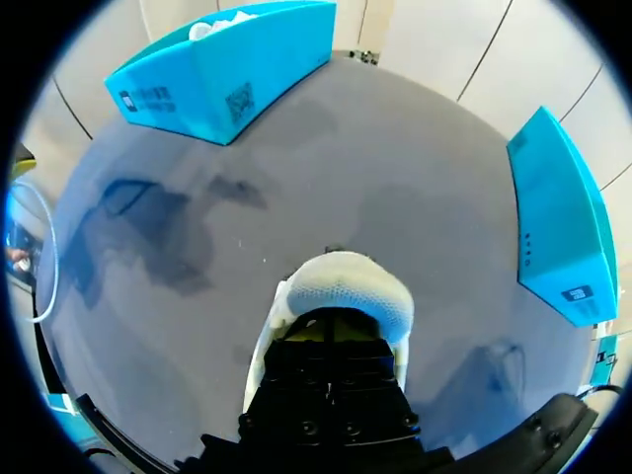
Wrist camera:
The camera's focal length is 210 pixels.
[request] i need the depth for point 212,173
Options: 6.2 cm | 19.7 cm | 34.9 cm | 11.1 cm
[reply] 19.7 cm
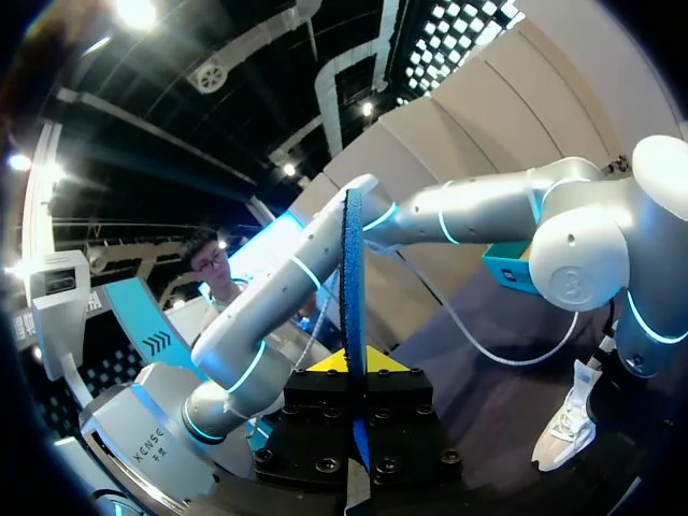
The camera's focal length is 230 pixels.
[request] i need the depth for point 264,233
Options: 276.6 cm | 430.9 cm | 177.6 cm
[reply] 177.6 cm
